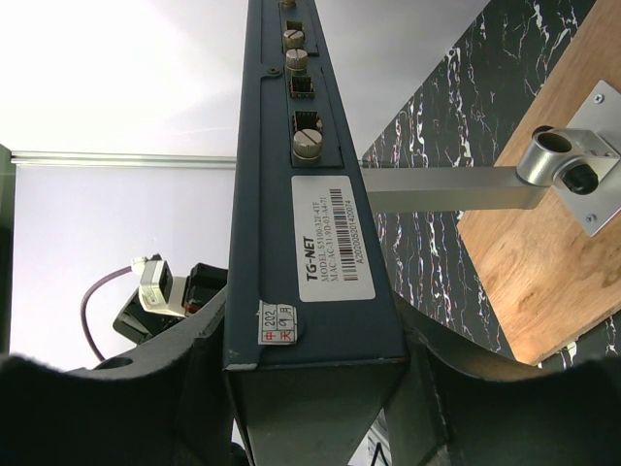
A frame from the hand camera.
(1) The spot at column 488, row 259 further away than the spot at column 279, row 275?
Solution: yes
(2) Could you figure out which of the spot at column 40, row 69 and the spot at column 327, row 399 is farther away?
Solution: The spot at column 40, row 69 is further away.
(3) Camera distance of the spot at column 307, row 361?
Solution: Around 84 mm.
